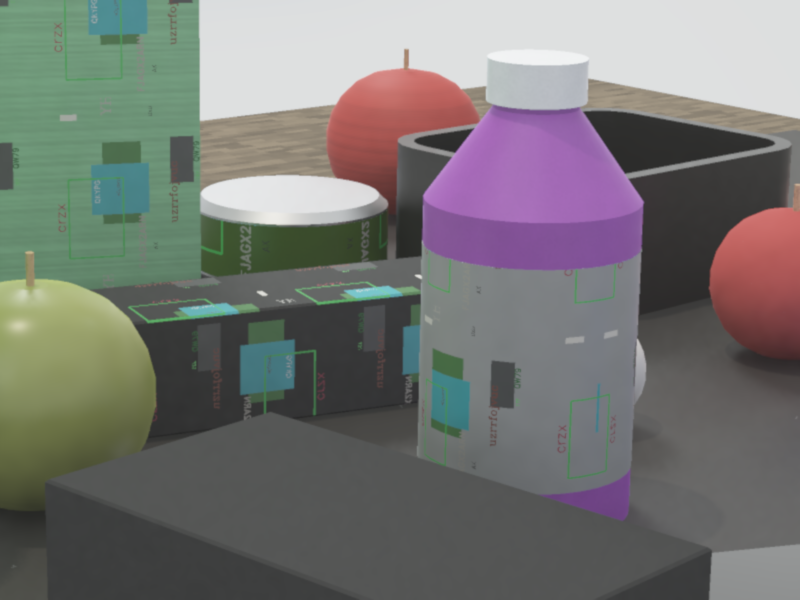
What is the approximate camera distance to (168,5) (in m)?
0.807

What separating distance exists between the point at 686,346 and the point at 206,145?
5101 mm

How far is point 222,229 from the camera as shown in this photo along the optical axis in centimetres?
92.5

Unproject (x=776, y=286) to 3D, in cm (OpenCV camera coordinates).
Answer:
(14.0, -0.5, 81.6)

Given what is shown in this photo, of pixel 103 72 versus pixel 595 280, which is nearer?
pixel 595 280

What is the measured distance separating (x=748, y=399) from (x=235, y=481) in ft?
0.890

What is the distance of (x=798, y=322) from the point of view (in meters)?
0.818

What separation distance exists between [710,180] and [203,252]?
216mm

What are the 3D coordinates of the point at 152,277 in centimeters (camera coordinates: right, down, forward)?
(-9.3, -0.9, 83.1)

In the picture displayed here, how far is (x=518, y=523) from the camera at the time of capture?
21.94 inches

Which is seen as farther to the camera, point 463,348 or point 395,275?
point 395,275

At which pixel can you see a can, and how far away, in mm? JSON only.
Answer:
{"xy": [290, 224], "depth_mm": 915}

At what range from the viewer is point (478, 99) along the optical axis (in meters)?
6.690

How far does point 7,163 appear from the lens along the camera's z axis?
80.4 cm

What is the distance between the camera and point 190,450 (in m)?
0.607

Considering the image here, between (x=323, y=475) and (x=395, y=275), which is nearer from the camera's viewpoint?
(x=323, y=475)

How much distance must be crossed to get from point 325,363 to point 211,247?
7.22 inches

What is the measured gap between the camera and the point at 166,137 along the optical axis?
819mm
